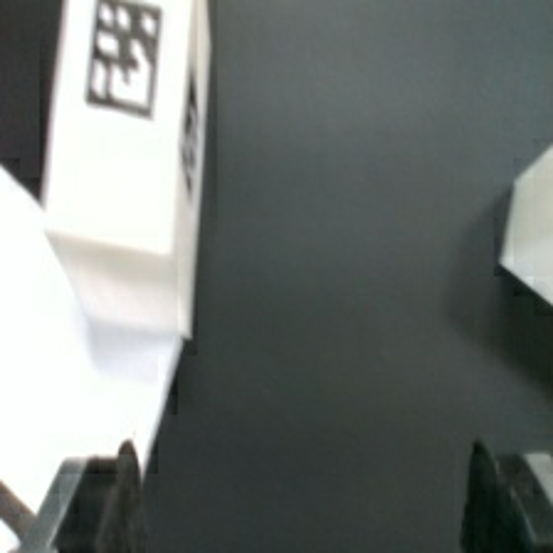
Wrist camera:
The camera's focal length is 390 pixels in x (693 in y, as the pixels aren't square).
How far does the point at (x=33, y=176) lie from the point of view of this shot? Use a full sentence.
From the look of it, the point at (x=33, y=176) is 147mm from the camera.
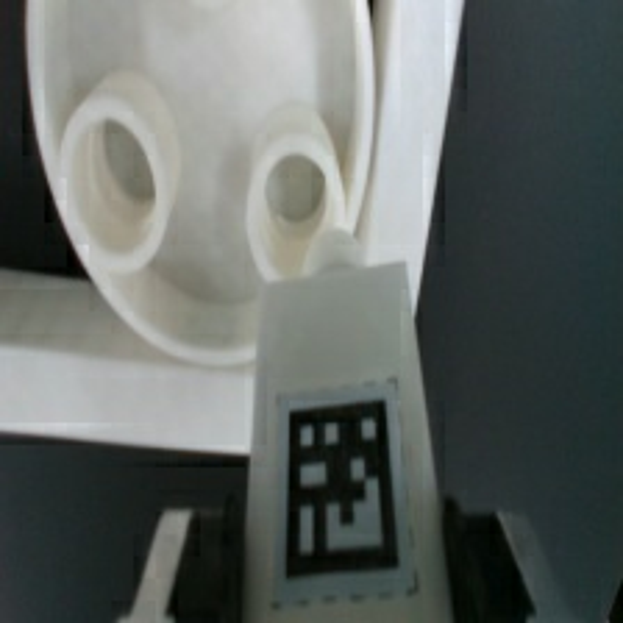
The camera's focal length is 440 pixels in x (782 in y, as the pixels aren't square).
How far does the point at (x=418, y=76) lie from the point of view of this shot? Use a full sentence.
From the look of it, the point at (x=418, y=76) is 133mm from the camera.
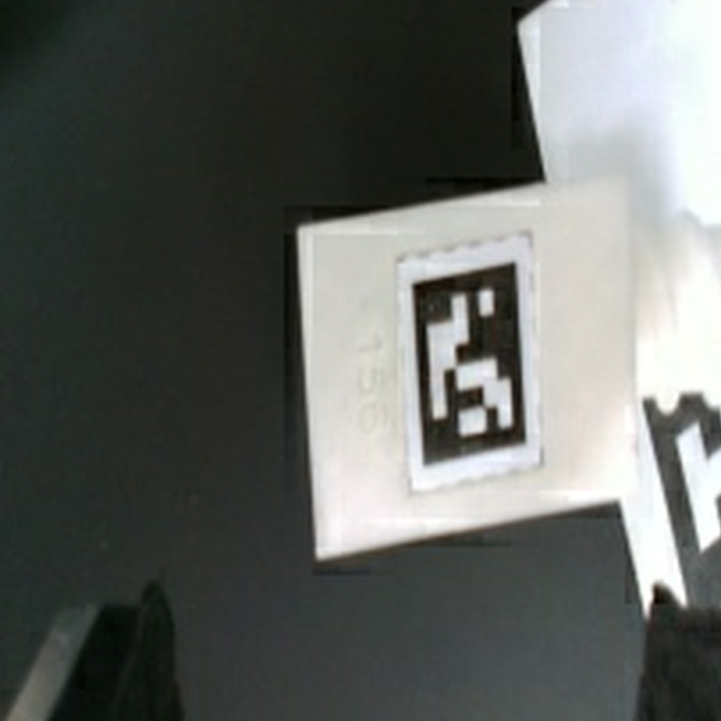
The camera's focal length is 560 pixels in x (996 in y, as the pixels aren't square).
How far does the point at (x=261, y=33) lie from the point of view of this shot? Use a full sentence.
From the look of it, the point at (x=261, y=33) is 135mm from the camera.
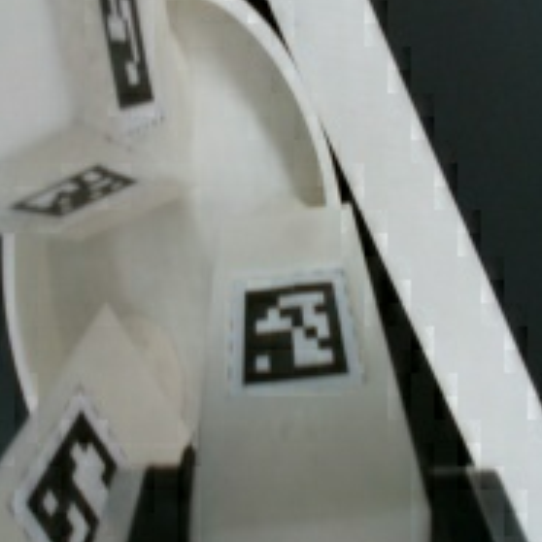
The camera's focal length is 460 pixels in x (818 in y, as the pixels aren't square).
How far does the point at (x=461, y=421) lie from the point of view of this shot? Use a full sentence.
From the look of it, the point at (x=461, y=421) is 133mm from the camera.
